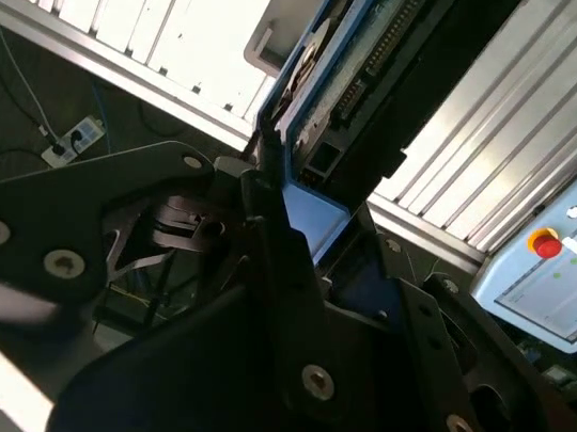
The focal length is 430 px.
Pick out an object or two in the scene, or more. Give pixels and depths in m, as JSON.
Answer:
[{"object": "disk", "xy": [365, 77], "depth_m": 0.103}, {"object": "teach pendant", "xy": [568, 257], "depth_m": 0.551}]

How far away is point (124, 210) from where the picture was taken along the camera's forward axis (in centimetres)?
8.7

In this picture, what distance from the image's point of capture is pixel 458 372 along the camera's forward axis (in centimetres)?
8.3

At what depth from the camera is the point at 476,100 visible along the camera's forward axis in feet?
1.56

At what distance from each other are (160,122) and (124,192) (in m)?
1.34

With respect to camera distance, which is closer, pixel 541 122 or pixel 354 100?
pixel 354 100

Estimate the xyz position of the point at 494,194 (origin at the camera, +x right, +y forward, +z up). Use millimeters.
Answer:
(259, 538, 27)

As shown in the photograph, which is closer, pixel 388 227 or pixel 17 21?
pixel 17 21

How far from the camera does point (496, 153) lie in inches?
19.99

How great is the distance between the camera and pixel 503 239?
574mm

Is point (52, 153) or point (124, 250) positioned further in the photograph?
point (52, 153)

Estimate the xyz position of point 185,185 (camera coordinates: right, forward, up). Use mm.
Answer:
(-25, 101, 7)

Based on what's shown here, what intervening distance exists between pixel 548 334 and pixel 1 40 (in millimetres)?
1517

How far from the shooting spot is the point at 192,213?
10.4cm

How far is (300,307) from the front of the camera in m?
0.08

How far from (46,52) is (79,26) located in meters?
0.99

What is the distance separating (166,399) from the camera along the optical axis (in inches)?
2.33

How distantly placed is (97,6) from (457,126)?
1.348ft
